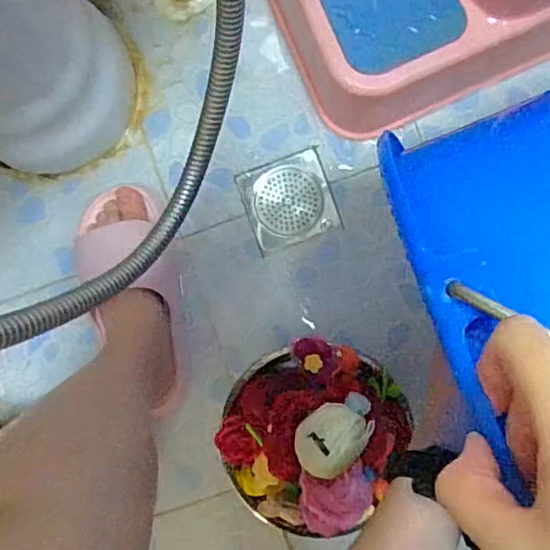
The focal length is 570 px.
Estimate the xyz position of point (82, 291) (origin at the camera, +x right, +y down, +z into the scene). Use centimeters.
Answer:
(-9.9, 0.8, 29.2)

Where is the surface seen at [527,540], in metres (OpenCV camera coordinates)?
(0.080, 0.084, 0.180)

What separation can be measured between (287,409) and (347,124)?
32.9 cm

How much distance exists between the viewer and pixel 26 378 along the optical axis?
0.664 metres

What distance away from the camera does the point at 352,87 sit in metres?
0.525

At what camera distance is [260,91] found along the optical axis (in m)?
0.647

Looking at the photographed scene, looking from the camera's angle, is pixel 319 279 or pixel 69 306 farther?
pixel 319 279

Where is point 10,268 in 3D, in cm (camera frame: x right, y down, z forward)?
(-31.3, -0.7, 67.1)

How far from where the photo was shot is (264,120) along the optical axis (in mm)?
654

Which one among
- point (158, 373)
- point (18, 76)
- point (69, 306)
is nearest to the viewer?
point (69, 306)

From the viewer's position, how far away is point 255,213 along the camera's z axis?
664mm

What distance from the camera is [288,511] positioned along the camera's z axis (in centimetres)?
52.4

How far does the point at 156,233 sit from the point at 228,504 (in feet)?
1.394

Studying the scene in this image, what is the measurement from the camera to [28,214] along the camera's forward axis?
668 millimetres

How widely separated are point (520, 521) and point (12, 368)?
2.022 feet

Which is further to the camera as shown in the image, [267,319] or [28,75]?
[267,319]

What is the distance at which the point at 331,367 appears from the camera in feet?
1.840

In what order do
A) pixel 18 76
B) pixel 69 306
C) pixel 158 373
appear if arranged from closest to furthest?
1. pixel 69 306
2. pixel 18 76
3. pixel 158 373

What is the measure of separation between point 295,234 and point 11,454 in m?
0.406

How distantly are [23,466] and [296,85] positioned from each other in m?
0.489

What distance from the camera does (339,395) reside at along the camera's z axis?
21.50 inches

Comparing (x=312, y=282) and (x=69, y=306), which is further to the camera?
(x=312, y=282)

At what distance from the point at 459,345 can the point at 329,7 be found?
410mm
